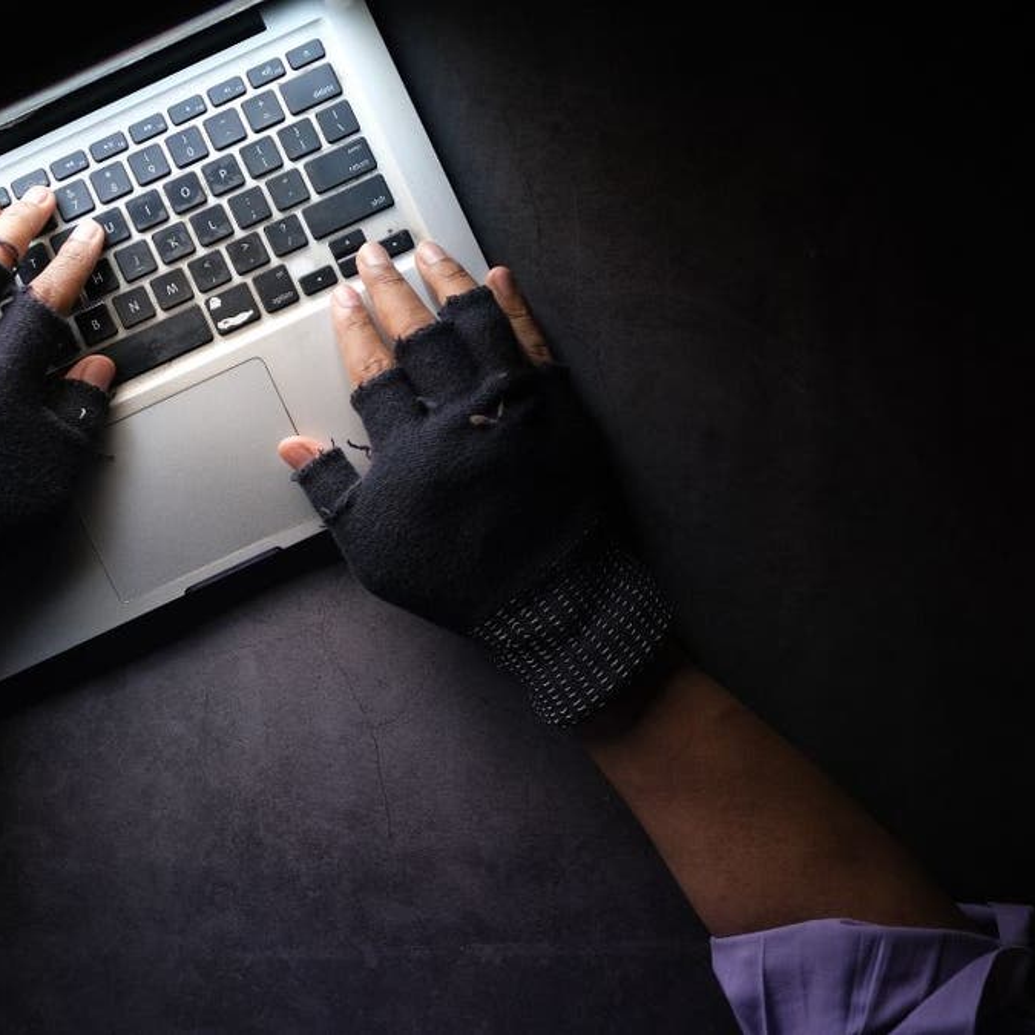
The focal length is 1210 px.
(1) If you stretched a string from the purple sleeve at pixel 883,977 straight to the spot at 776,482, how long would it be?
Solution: 216 millimeters
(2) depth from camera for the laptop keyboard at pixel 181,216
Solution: 527 millimeters
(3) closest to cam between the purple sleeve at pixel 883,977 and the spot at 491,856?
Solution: the purple sleeve at pixel 883,977
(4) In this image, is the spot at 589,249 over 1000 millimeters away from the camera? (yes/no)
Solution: no
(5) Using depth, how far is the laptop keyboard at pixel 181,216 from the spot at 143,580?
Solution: 161 millimeters
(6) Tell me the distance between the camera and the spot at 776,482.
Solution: 560 millimeters
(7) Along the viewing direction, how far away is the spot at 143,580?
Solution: 541 millimeters
